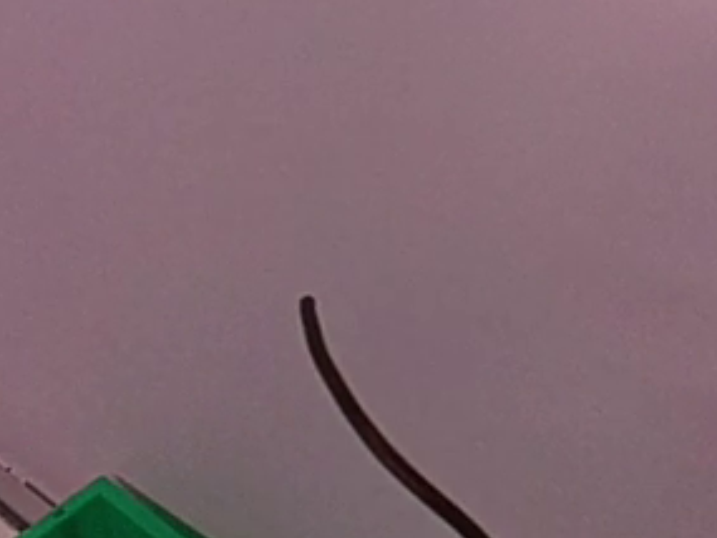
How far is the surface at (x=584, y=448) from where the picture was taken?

About 10 inches.

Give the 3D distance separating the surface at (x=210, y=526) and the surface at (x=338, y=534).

About 4 inches.

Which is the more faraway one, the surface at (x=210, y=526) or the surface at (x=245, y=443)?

The surface at (x=210, y=526).

